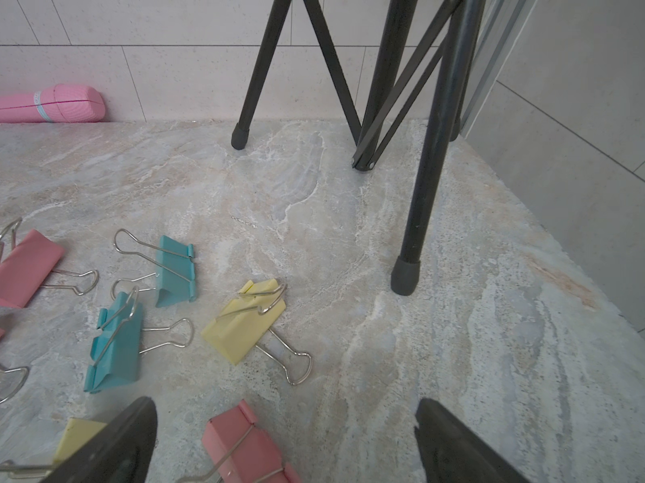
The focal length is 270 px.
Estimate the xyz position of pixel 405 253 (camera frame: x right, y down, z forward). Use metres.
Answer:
(0.056, 0.008, 0.197)

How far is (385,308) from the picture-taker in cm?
20.3

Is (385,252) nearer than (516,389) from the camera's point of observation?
No

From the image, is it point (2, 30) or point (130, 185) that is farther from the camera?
point (2, 30)

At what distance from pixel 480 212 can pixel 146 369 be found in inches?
12.20

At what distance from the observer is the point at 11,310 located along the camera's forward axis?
0.160 meters

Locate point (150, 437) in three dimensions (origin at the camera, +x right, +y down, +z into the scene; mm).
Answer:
(-57, 61, 80)

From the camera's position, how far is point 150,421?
0.080 m

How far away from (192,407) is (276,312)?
0.071m

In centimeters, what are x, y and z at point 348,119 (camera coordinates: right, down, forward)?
(2.3, -11.5, 28.8)

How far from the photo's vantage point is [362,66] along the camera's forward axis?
399 millimetres

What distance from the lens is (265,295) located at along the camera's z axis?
0.168 meters

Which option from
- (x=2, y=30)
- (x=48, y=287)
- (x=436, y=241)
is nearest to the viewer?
(x=48, y=287)

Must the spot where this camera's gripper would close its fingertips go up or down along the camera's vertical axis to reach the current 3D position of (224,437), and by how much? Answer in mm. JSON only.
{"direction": "down", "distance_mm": 33}

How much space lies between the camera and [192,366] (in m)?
0.157

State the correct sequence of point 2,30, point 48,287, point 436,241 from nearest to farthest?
point 48,287 → point 436,241 → point 2,30

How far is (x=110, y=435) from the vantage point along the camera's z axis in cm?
6.4

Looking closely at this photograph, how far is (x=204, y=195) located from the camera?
0.855 feet

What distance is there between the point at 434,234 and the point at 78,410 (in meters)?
0.285

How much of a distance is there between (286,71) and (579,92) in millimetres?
320

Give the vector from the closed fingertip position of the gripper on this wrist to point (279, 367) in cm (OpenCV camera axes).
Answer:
(-1.5, 1.8, 7.3)

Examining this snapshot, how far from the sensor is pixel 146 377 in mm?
148

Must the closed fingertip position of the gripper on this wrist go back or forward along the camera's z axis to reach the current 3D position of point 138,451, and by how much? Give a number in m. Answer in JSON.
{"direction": "back", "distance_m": 0.019}

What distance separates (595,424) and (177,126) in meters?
0.453

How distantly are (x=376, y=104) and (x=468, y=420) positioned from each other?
234mm

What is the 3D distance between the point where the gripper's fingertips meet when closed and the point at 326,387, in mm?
76

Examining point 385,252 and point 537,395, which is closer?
point 537,395
